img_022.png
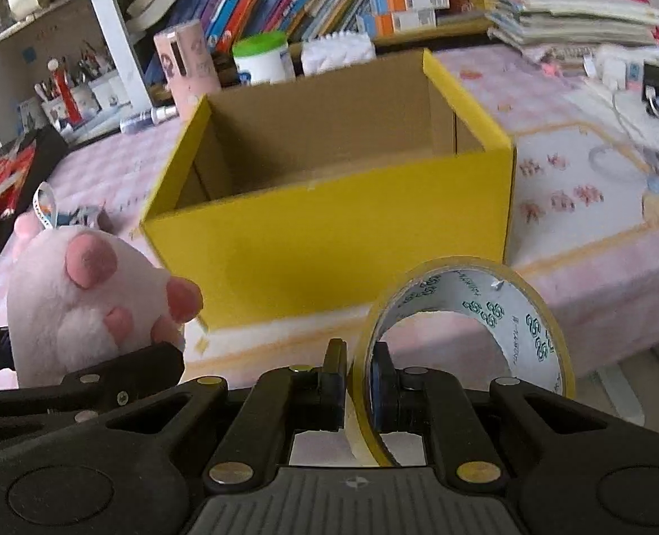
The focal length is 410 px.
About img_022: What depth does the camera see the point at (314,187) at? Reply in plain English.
The camera is 9.5 inches from the point at (314,187).
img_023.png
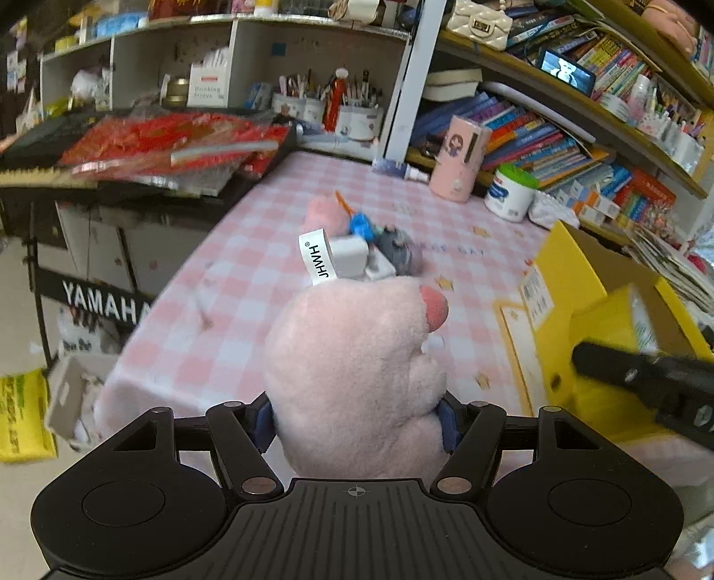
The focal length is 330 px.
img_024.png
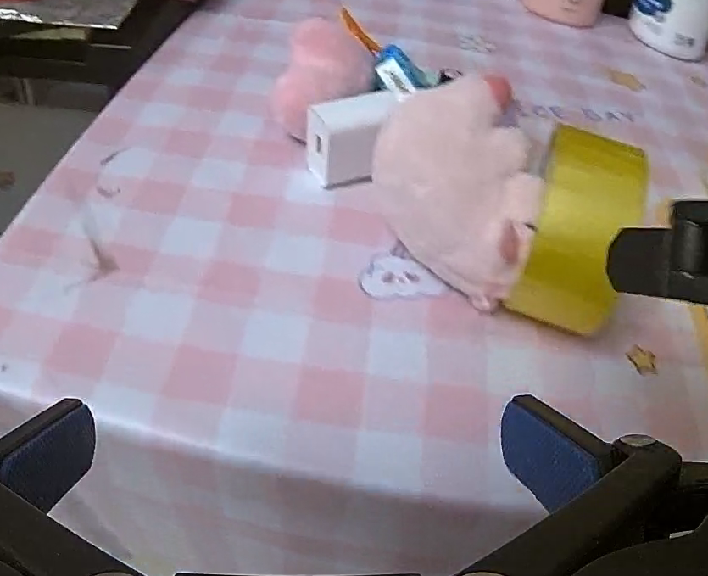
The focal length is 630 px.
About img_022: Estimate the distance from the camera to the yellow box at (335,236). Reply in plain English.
Maybe 10.6 inches.
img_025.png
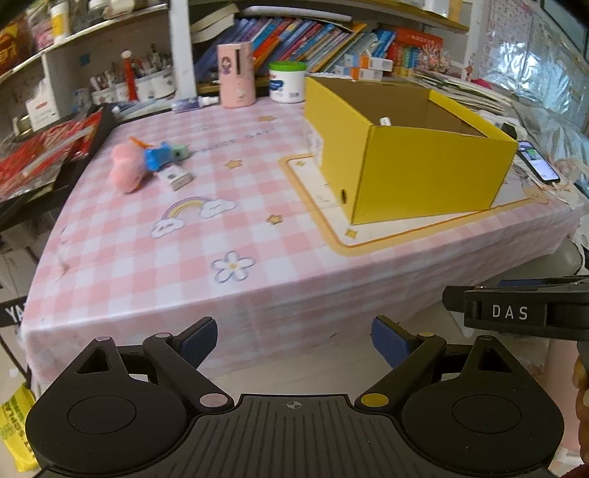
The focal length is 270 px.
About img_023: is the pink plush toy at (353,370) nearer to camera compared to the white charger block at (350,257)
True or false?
True.
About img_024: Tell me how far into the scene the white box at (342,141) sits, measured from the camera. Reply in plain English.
The depth is 12.9 inches.
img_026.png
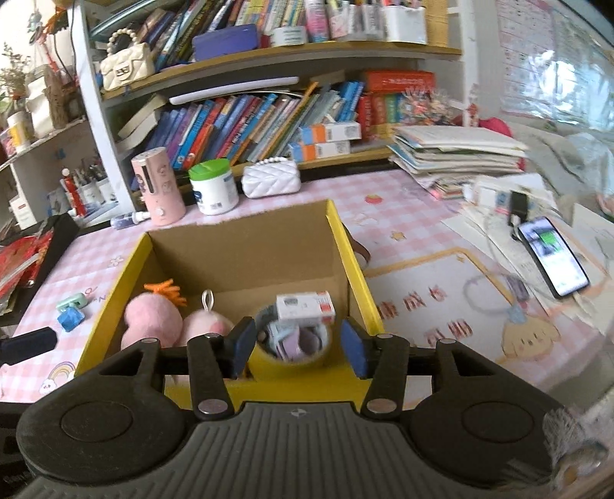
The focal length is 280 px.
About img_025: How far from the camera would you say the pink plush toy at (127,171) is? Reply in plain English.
The pink plush toy at (127,171) sits about 12.5 inches away.
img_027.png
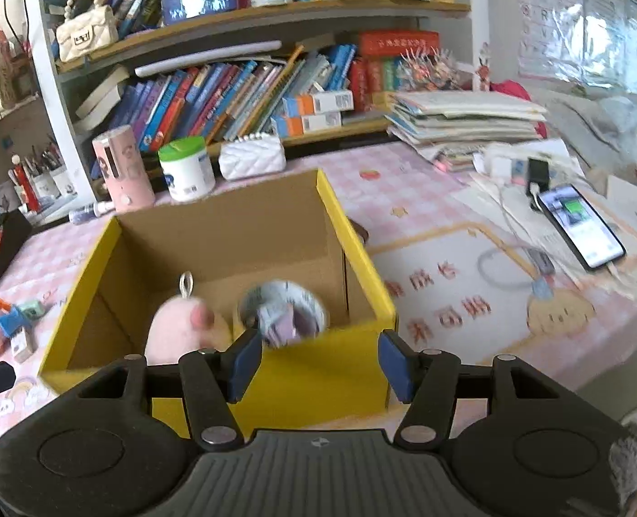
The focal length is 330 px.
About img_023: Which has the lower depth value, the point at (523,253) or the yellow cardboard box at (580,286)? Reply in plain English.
That would be the yellow cardboard box at (580,286).
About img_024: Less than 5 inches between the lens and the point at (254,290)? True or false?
False.
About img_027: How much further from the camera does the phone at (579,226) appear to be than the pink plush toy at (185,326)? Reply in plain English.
Looks like 4.7 inches.
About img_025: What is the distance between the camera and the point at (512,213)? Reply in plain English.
I'd estimate 13.7 inches.
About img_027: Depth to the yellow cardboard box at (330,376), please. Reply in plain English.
Looks like 8.1 inches.
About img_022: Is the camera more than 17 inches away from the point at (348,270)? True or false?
False.
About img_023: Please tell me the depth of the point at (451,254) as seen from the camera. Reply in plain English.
I'd say 18.2 inches.
